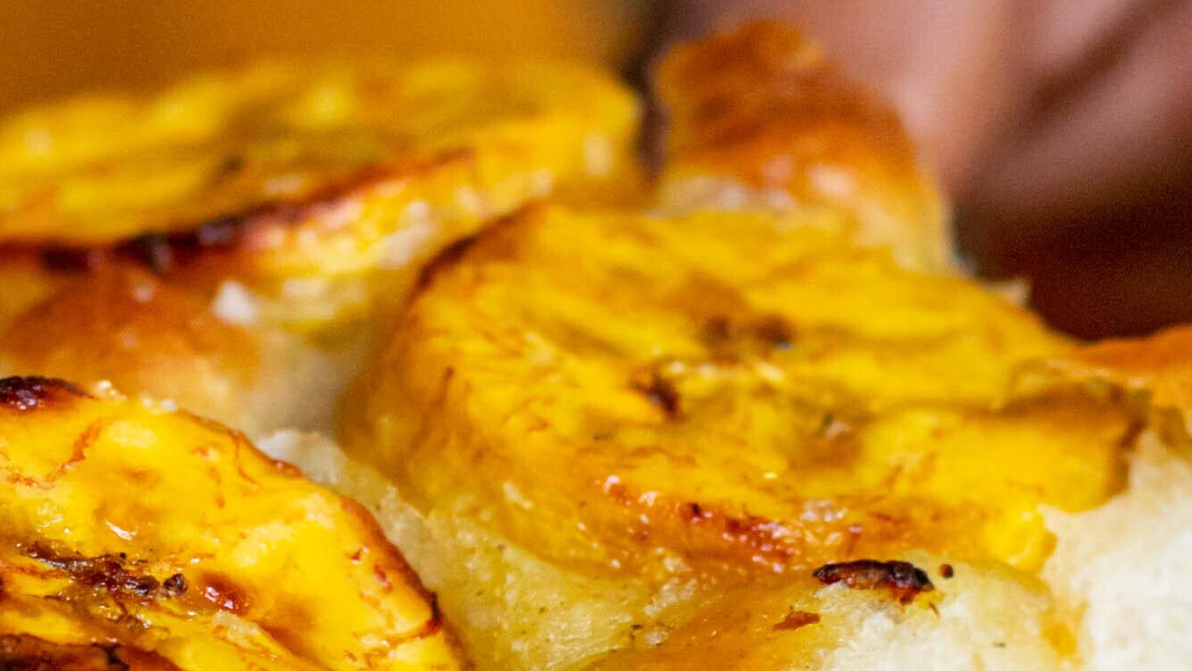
Along its longest axis, how long is the charred plantain slice seen at 735,401?
A) 0.023 metres
B) 0.069 metres
C) 0.120 metres
D) 0.040 metres
D)

